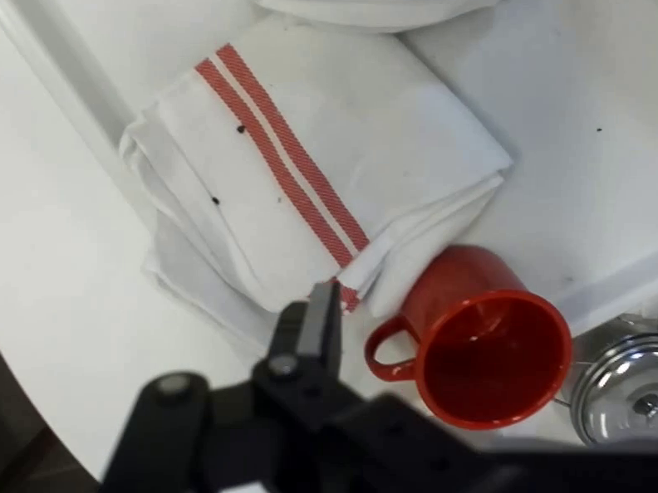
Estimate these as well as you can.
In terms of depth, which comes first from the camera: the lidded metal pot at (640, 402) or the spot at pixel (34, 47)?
spot at pixel (34, 47)
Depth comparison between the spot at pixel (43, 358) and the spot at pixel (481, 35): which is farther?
spot at pixel (43, 358)
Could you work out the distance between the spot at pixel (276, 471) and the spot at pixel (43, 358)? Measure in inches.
14.2
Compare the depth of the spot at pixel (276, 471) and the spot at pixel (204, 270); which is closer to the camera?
spot at pixel (276, 471)
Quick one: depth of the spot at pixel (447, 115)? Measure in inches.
13.6
